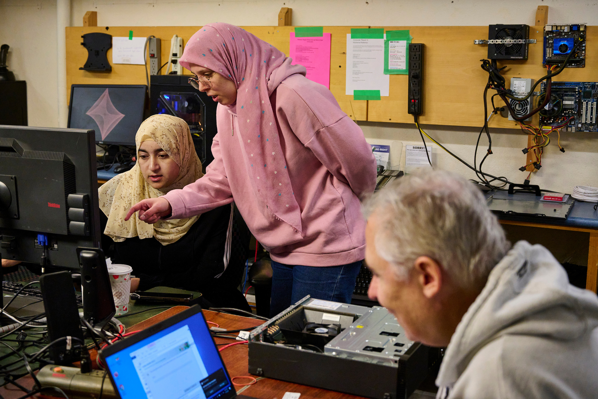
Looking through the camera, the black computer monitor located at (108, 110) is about 4.04 meters away.
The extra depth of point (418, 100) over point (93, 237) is 1.23 meters.
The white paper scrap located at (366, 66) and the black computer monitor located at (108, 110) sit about 1.28 meters from each other.
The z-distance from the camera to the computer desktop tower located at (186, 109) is 3.76 meters.
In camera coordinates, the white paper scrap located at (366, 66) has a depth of 3.63 meters.
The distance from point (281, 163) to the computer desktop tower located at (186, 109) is 1.34 meters.
